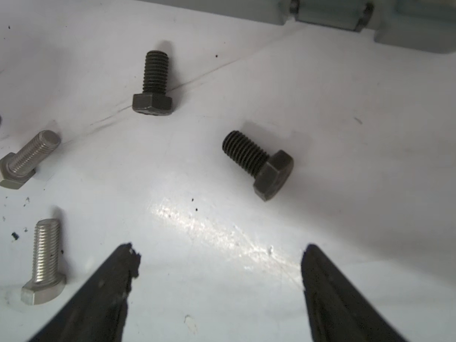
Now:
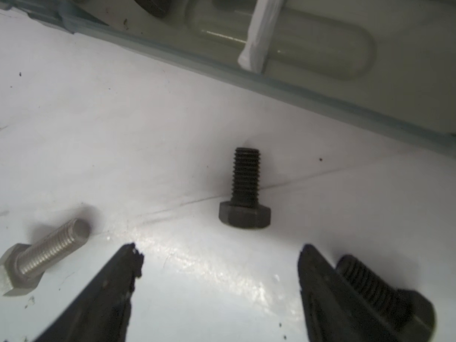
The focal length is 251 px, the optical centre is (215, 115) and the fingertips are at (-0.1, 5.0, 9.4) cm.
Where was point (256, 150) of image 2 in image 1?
[163, 53]
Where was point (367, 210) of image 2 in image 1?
[253, 93]
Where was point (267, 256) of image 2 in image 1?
[180, 144]
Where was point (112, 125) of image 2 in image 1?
[69, 55]
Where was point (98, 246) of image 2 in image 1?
[67, 153]
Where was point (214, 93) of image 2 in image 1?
[137, 13]
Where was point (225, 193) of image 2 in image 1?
[141, 90]
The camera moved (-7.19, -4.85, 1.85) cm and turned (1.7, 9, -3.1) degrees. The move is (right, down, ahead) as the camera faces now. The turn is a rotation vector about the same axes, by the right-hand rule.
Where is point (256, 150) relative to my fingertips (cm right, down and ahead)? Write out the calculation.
In image 1: (163, 53)
Lens distortion: small
With the camera's turn undone = (163, 53) rotated by (-1.7, -9, 3.1) degrees = (124, 54)
Parallax in x = 124 − 256 = -132 px
Pixels from centre = 124 − 215 = -91 px
Depth = (focal length × move right − pixels from centre × move ahead) ÷ parallax = (251 × (-7.19) − (-91) × 1.85) ÷ (-132) = (-1804.69 − (-168.35)) ÷ (-132) = -1636.34 ÷ (-132) = 12.4 cm
Right of the camera = (x − centre x) × depth ÷ focal length = (256 − 215) × 12.4 ÷ 251 = 2.0 cm
Down from the camera = (y − centre y) × depth ÷ focal length = (150 − 115) × 12.4 ÷ 251 = 1.7 cm
Offset = (right, down, depth) − fingertips = (2.0, 1.7, 12.4) − (-0.1, 5.0, 9.4) = (2.1, -3.3, 3.0) cm
Between the fingers? no
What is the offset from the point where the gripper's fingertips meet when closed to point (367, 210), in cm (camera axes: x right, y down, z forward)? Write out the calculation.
In image 1: (253, 93)
Lens distortion: small
With the camera's turn undone = (253, 93) rotated by (-1.7, -9, 3.1) degrees = (214, 102)
Parallax in x = 214 − 367 = -153 px
Pixels from centre = 214 − 215 = -1 px
Depth = (focal length × move right − pixels from centre × move ahead) ÷ parallax = (251 × (-7.19) − (-1) × 1.85) ÷ (-153) = (-1804.69 − (-1.85)) ÷ (-153) = -1802.84 ÷ (-153) = 11.8 cm
Right of the camera ≈ 7.2 cm
Down from the camera ≈ 4.2 cm
Offset = (right, down, depth) − fingertips = (7.2, 4.2, 11.8) − (-0.1, 5.0, 9.4) = (7.3, -0.8, 2.4) cm
Between the fingers? no
